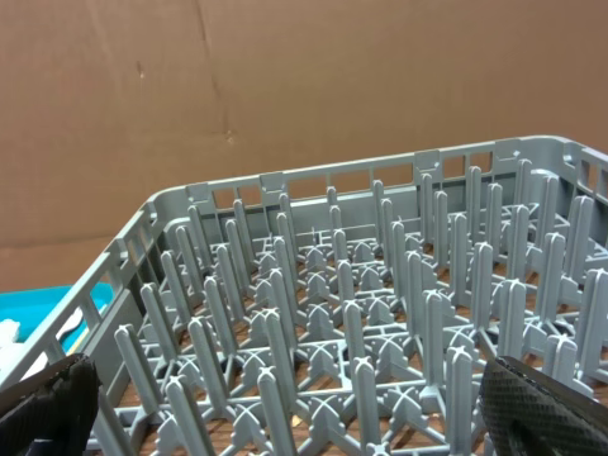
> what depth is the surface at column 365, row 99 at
55.9 centimetres
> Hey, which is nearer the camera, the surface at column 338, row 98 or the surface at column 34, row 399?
the surface at column 34, row 399
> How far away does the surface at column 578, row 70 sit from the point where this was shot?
53.3 centimetres
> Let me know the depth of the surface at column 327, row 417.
26.4 centimetres
